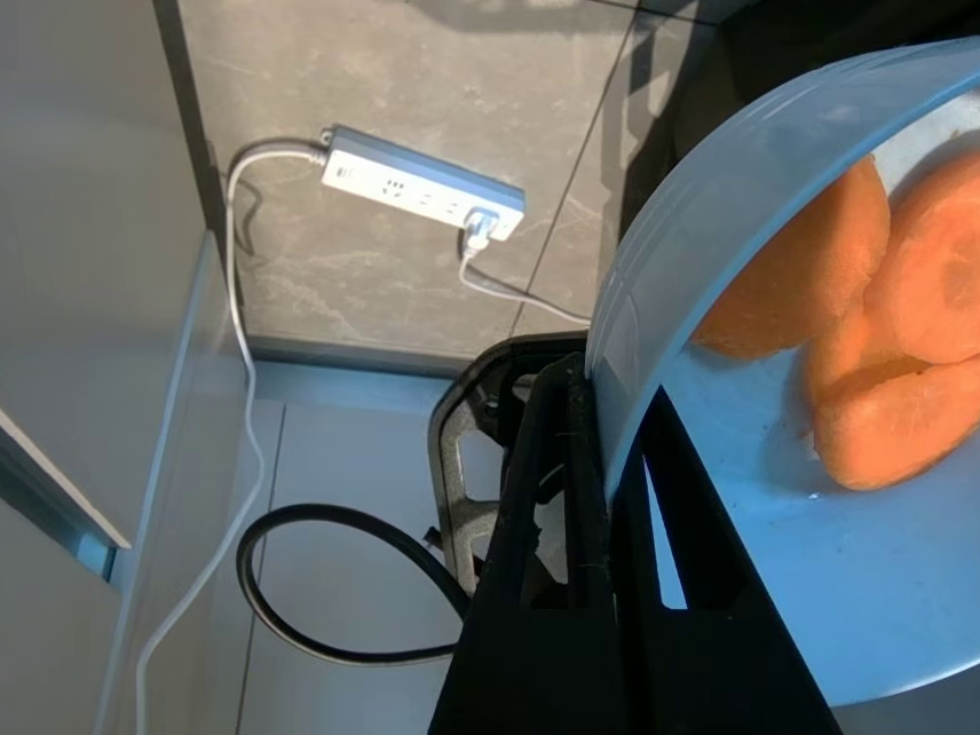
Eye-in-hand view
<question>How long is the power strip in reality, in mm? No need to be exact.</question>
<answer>Approximately 207 millimeters</answer>
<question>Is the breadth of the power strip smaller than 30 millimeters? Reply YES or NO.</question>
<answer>NO</answer>
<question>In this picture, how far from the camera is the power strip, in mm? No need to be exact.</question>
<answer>Approximately 736 millimeters</answer>
